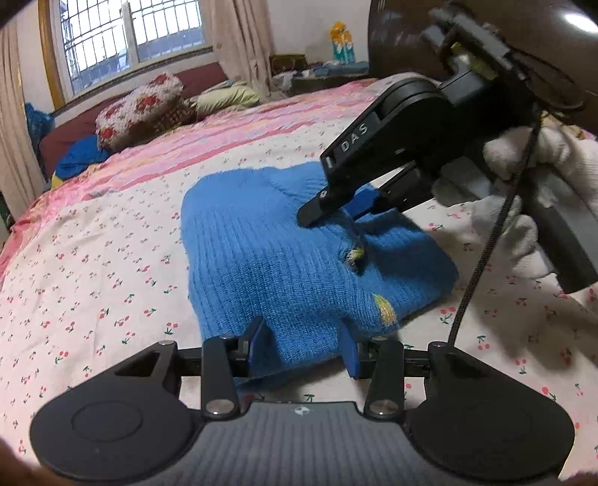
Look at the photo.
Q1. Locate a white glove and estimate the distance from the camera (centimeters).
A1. <527, 234>, 11 cm

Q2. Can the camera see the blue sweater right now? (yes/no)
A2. yes

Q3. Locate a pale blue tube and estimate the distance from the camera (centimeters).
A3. The camera can't see the pale blue tube from here.

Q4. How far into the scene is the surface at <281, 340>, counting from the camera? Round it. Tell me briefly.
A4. About 16 cm from the camera.

